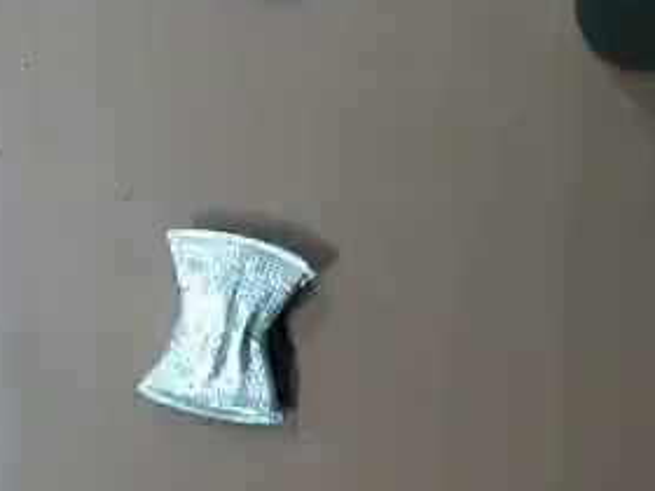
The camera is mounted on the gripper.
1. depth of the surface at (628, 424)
61.6 cm
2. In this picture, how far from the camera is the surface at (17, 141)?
56.2 cm
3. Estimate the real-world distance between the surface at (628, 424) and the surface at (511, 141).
20.2 cm
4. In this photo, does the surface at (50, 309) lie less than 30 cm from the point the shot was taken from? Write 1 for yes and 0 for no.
0
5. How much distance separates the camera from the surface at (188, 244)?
56.2 cm
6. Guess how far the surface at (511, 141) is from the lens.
59.5 cm
